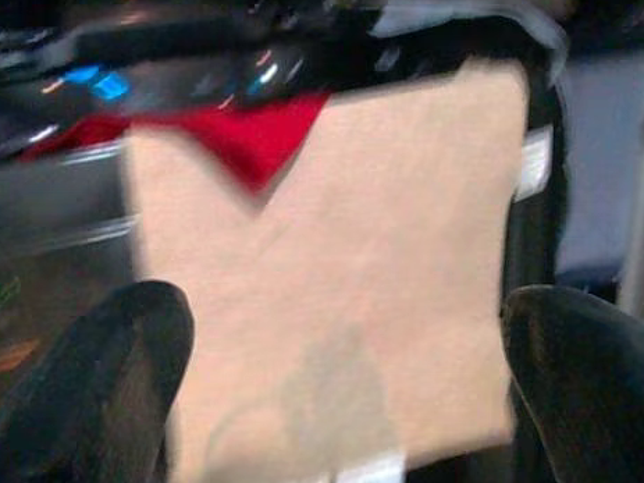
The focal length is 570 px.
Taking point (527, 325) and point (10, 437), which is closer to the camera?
point (10, 437)

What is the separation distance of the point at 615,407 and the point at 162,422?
0.064 m

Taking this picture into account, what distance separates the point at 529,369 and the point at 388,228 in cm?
25.5

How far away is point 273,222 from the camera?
0.325 meters

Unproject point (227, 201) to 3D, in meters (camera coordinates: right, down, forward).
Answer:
(-0.052, -0.022, 0.313)

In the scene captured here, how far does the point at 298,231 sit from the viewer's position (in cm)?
33.2

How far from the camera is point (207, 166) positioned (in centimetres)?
30.4

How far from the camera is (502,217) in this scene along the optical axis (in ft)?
1.259

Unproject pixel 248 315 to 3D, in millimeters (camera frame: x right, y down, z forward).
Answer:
(-44, 44, 339)

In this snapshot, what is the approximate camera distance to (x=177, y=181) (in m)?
0.301

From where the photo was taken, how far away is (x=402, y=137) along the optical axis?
1.096ft

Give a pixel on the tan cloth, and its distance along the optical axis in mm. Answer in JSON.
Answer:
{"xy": [341, 290], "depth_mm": 351}

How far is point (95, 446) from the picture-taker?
0.063m

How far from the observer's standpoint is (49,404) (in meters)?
0.063

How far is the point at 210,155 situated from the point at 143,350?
0.768 feet

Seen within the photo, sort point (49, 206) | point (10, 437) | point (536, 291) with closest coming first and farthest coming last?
point (10, 437)
point (536, 291)
point (49, 206)

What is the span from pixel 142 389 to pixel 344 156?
0.262 meters

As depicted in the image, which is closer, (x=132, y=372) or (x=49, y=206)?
(x=132, y=372)
